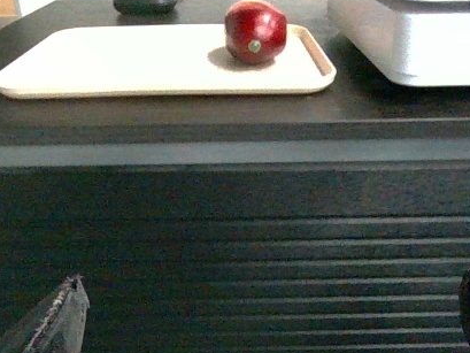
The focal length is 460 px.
What width must the gripper clear to close on the dark red mango @ (254, 32)? Reply in plain English. About 5.8 centimeters, judging by the image.
What depth would a depth sensor at the camera report for the dark red mango @ (254, 32)? Reply in plain English. I'd estimate 42.5 centimeters.
